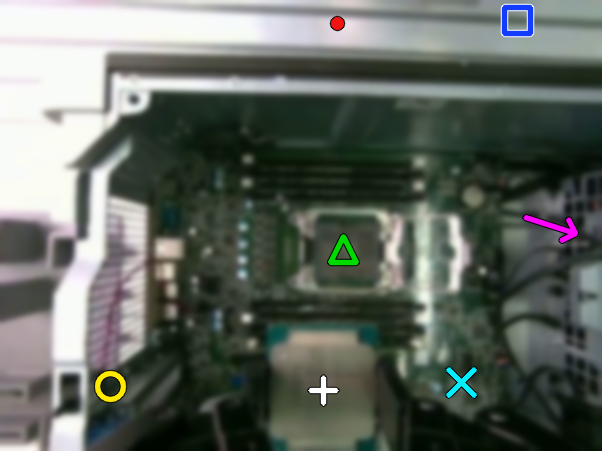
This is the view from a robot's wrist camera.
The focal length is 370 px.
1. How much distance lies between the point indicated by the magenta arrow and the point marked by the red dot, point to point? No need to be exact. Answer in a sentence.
The distance of the point indicated by the magenta arrow from the point marked by the red dot is about 0.30 metres.
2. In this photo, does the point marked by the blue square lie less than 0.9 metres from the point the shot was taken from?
yes
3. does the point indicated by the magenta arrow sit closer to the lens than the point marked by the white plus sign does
no
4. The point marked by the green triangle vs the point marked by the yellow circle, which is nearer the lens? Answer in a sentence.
The point marked by the green triangle and the point marked by the yellow circle differ in depth, and the closer of them is the point marked by the yellow circle.
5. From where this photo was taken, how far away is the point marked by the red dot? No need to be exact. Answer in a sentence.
From where the picture was taken, the point marked by the red dot is about 0.36 metres away.
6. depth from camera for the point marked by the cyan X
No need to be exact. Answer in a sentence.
The point marked by the cyan X has a depth from the camera of 0.33 metres.
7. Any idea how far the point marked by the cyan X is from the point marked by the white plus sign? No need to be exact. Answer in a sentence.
From the point marked by the cyan X to the point marked by the white plus sign it is 0.24 metres.
